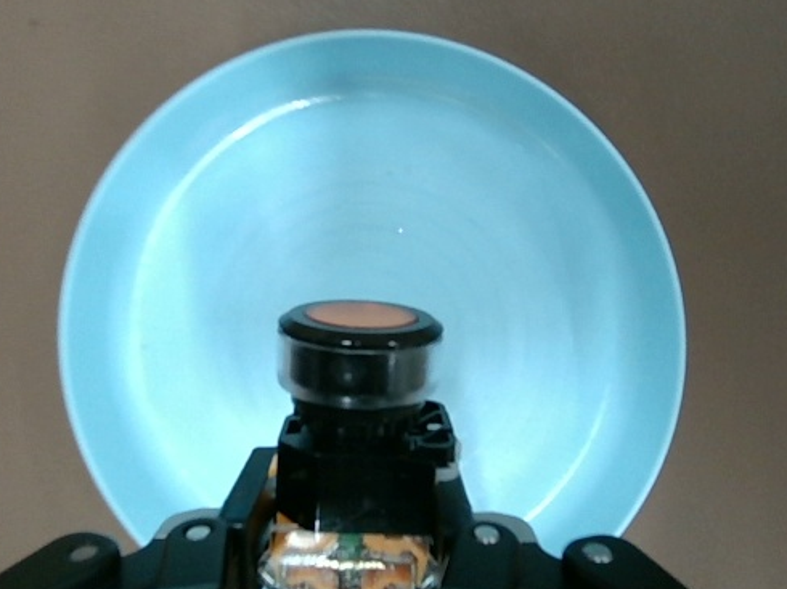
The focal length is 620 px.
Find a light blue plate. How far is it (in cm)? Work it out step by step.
Location: (384, 166)
Edges: (65, 281), (680, 296)
Span in pixels = √((680 - 65)² + (296 - 281)²) = 615 px
Physical span ≈ 18.2 cm
Depth = focal length × physical span / span in pixels = 620 × 18.2 / 615 = 18.3 cm
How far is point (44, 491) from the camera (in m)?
0.213
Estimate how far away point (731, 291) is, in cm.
19.7
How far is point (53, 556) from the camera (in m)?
0.107
